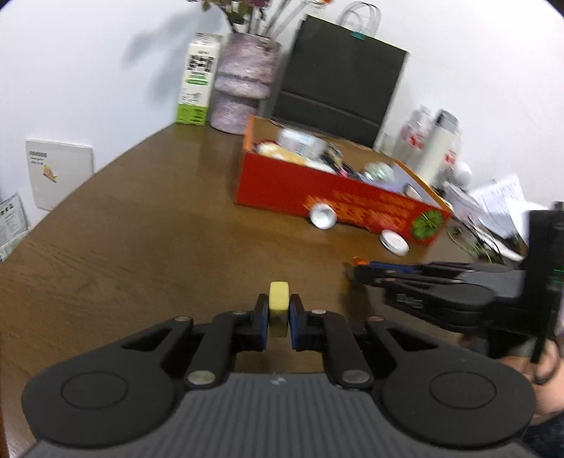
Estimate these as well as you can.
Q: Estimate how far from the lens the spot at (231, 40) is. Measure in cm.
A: approx. 44.6 centimetres
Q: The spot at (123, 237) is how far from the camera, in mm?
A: approx. 226 millimetres
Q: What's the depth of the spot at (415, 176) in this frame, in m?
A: approx. 0.453 metres
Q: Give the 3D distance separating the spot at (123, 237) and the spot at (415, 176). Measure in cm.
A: approx. 48.9 centimetres
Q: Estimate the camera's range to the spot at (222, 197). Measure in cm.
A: approx. 33.2 centimetres
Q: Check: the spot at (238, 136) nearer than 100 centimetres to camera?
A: yes
